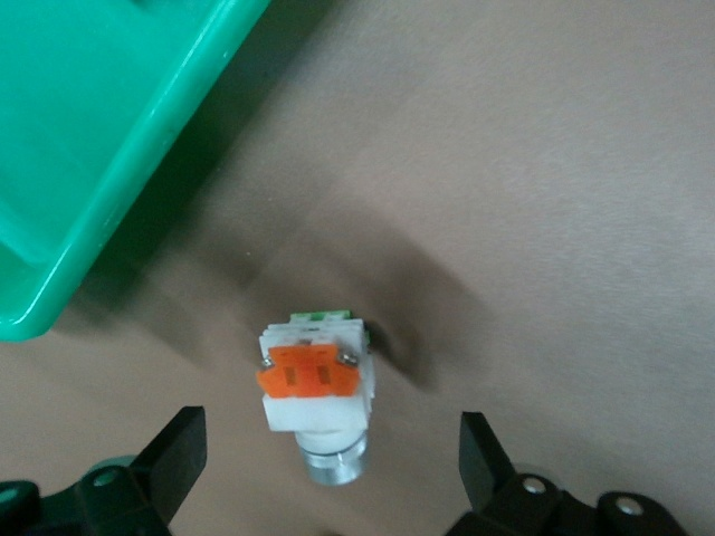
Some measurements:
| left/right shift for the green tray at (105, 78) | Left by 79 mm |
| tool-frame planar gripper move to the orange block | Left by 7 mm and up by 31 mm |
| the green tray distance from viewpoint | 150 mm |
